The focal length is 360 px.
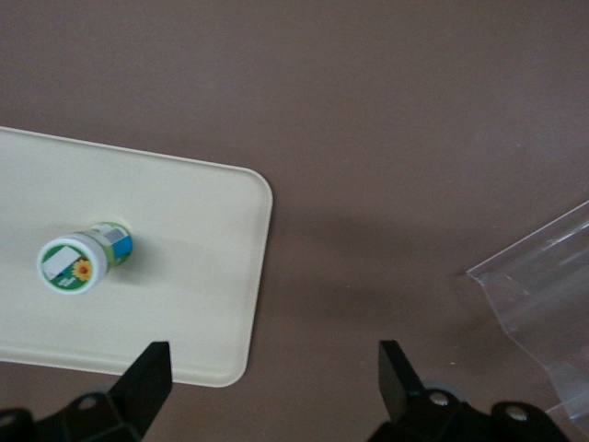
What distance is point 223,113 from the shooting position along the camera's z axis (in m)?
0.378

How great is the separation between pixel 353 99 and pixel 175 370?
1.248 ft

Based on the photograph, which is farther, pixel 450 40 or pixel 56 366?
pixel 56 366

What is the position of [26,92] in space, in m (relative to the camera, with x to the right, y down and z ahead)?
(-0.282, -0.134, 0.364)

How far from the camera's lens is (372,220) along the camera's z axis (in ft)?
1.342

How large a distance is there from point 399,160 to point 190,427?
0.421 m

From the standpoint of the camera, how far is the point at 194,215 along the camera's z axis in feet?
1.300

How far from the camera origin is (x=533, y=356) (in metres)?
0.455

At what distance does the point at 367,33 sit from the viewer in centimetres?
36.9

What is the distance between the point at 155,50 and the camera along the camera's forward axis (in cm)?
36.2

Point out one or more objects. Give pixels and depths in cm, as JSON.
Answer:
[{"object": "tray", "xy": [184, 276], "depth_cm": 41.0}]

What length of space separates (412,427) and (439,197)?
0.364 metres

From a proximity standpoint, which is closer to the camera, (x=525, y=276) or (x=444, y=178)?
(x=444, y=178)

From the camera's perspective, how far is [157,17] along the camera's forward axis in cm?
35.6

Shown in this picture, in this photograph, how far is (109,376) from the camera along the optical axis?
428mm

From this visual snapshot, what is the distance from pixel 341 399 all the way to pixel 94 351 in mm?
311

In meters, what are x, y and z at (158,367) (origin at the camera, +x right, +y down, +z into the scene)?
(-0.051, 0.053, 0.127)
